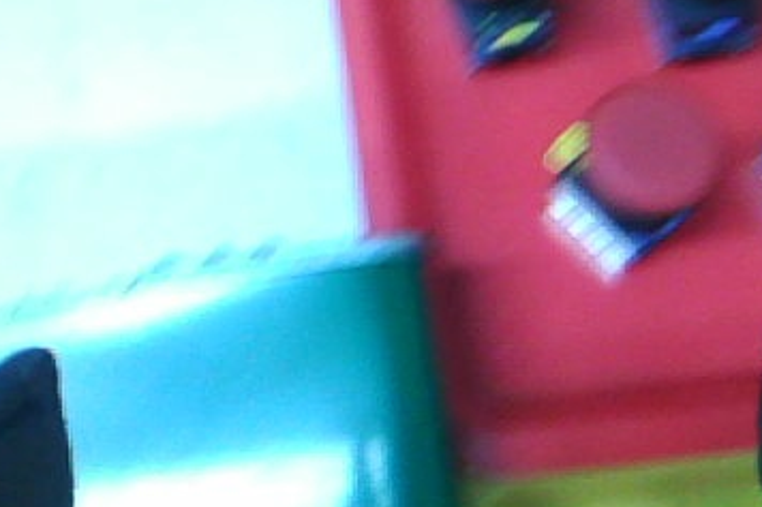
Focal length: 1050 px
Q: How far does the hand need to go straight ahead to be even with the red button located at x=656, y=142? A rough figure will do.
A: 167 mm
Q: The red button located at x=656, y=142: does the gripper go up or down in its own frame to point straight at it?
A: down
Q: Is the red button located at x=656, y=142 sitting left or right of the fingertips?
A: right
